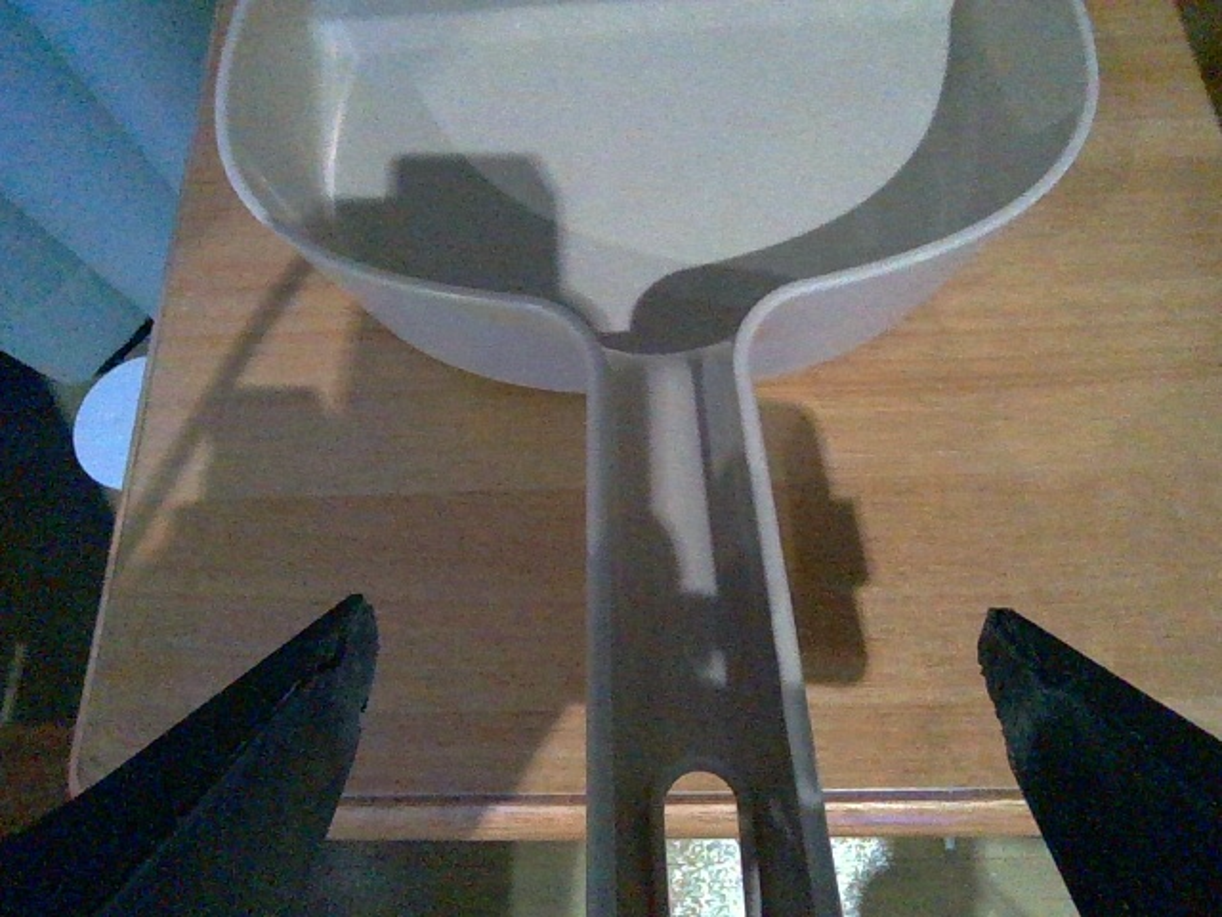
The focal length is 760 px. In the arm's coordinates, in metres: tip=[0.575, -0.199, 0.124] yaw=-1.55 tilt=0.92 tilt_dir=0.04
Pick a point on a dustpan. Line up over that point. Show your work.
Dustpan: at (631, 155)
Where the gripper would land: (663, 656)
Offset right in the image ≈ -0.005 m
Offset up in the image ≈ 0.160 m
Image right, in the arm's axes = (cos(yaw), sin(yaw)) = (cos(-1.55), sin(-1.55)) = (0.021, -1.000)
Image up, in the arm's axes = (-sin(yaw), cos(yaw)) = (1.000, 0.021)
Move = offset right × image right + offset up × image up = -0.005 × (0.021, -1.000) + 0.160 × (1.000, 0.021) = (0.160, 0.008) m
New position = tip + move = (0.575, -0.199) + (0.160, 0.008) = (0.735, -0.191) m
Distance to move = √(0.160² + 0.008²) = 0.160 m
Lined up already (within 0.02 m)? 0.160 ≥ 0.02, so no
